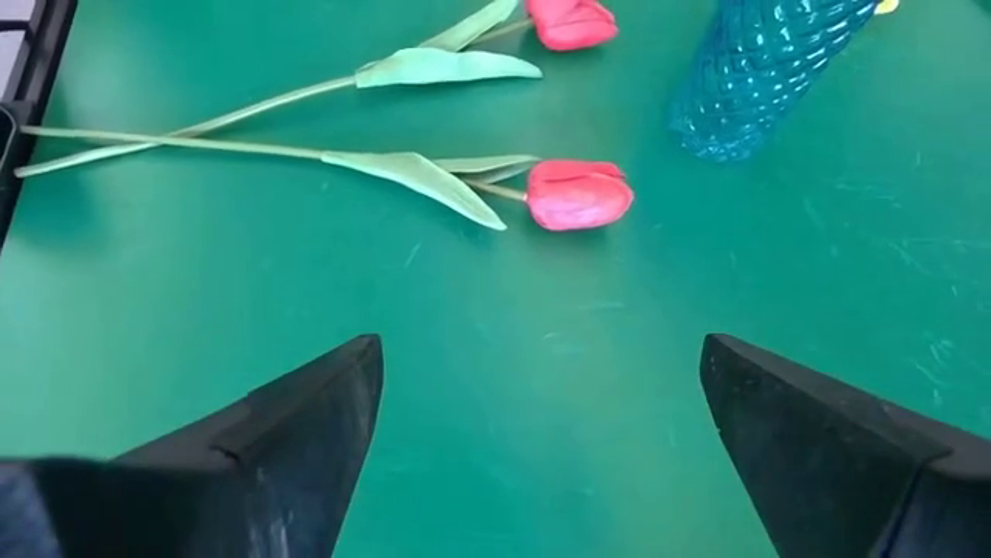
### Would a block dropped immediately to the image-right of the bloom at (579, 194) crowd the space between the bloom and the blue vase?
yes

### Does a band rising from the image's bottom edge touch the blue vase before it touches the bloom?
no

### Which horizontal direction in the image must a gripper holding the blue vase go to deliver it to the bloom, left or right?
left

